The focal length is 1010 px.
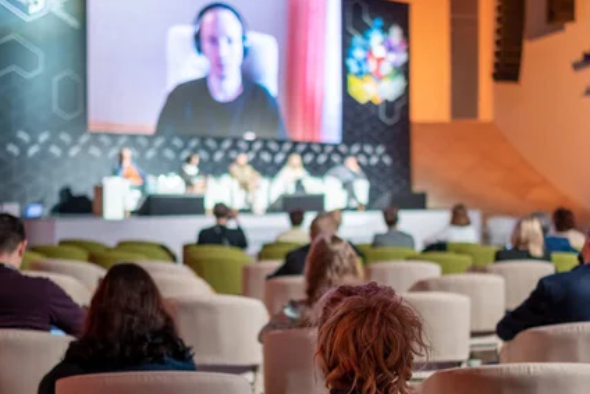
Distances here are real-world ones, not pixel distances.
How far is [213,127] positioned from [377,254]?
7.79m

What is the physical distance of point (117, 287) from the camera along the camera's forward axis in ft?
9.10

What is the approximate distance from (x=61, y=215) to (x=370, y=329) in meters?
11.8

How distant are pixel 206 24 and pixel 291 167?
2.35 meters

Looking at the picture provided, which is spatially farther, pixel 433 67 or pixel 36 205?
pixel 433 67

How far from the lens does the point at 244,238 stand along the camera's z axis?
29.0 ft

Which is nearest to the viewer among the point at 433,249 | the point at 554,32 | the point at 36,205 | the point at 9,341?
the point at 9,341

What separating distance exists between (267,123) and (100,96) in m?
2.75

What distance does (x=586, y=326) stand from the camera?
3027mm

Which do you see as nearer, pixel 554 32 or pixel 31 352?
pixel 31 352

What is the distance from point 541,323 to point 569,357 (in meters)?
0.56

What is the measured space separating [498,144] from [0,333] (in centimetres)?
1568

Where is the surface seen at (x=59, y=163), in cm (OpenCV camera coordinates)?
(-301, -42, 1298)

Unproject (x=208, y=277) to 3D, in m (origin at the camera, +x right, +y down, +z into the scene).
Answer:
(-0.58, 0.54, 6.76)

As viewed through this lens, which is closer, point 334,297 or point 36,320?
point 334,297

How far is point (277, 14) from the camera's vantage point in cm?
1532

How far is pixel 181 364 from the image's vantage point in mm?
2762

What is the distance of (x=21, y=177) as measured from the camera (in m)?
12.7

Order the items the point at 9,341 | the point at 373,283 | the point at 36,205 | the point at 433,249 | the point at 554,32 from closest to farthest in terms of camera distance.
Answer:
1. the point at 373,283
2. the point at 9,341
3. the point at 433,249
4. the point at 36,205
5. the point at 554,32

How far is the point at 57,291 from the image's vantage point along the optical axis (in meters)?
3.49

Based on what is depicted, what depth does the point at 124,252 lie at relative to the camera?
23.4 feet

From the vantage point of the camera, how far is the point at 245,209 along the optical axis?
1372 cm

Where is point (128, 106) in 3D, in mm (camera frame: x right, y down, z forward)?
(-2228, -1212, 13639)
